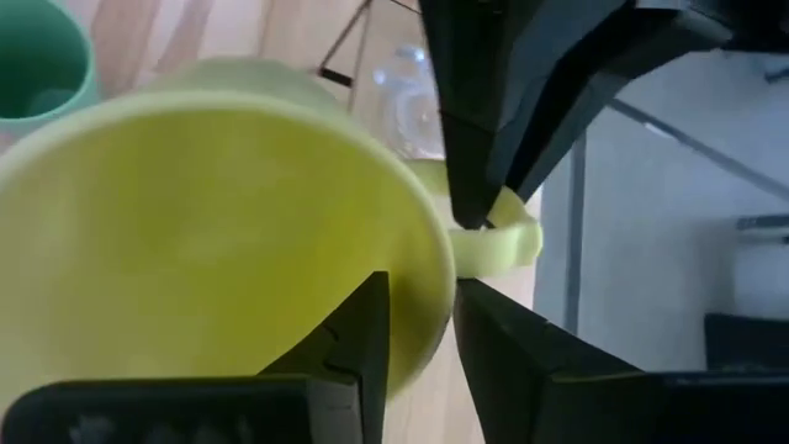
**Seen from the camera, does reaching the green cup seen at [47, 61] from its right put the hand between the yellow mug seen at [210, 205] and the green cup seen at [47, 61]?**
yes

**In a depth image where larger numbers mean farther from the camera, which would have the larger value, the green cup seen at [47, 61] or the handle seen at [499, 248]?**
the green cup

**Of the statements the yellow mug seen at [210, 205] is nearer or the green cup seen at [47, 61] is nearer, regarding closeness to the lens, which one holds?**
the yellow mug is nearer

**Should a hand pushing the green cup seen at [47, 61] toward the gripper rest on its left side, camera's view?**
yes

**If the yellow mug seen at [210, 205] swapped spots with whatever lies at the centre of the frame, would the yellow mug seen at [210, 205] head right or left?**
right

